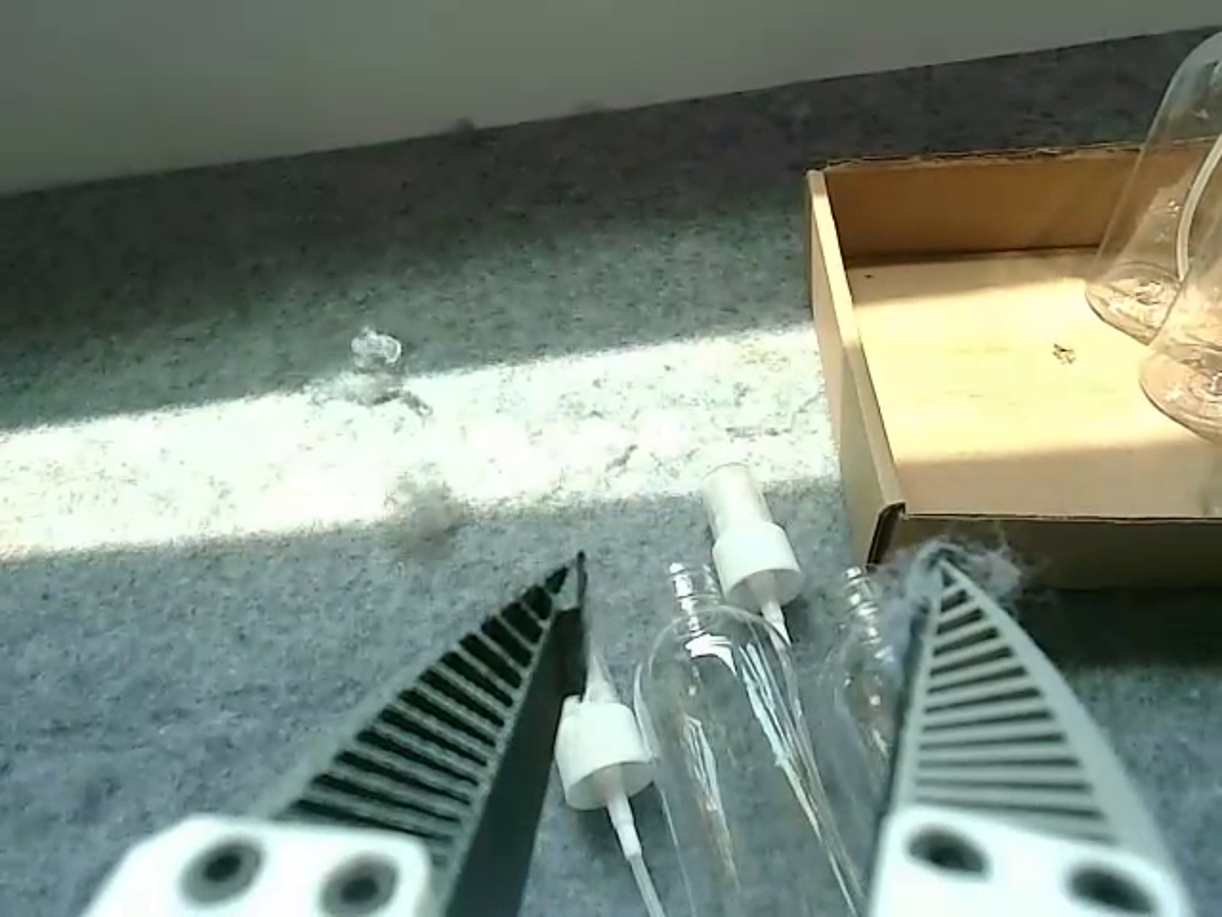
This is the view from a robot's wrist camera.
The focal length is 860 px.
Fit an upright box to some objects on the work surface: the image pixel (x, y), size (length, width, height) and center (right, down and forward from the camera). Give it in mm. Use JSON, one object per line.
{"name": "white spray pump", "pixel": [755, 560], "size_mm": [50, 21, 20], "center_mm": [38, 27, 246]}

